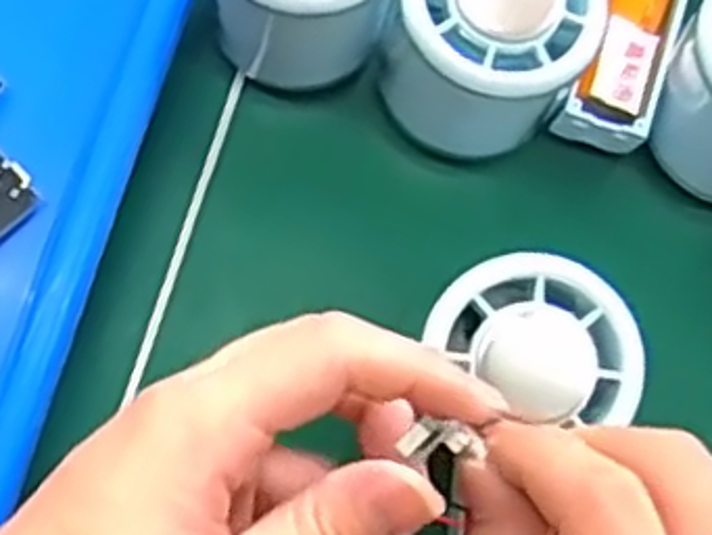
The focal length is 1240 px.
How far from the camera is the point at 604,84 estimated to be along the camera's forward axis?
0.37m

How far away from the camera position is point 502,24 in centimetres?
34.4

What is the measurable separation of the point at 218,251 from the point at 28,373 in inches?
3.46

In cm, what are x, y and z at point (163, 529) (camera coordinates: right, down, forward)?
(-4.2, 5.6, 26.8)

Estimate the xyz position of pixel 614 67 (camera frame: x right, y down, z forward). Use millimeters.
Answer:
(77, -60, 373)

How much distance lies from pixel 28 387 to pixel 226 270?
3.58 inches

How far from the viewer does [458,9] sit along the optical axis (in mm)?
344

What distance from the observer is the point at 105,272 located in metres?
0.39

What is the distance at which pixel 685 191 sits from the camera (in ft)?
1.29

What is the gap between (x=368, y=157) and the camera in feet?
1.34

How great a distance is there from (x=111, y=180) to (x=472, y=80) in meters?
0.11

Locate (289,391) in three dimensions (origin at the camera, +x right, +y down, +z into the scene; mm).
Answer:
(-15, 28, 279)

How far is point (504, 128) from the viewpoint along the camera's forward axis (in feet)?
1.28

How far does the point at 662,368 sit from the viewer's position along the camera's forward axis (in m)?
0.42

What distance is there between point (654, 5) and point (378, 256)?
4.72 inches

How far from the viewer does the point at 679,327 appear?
1.355 feet
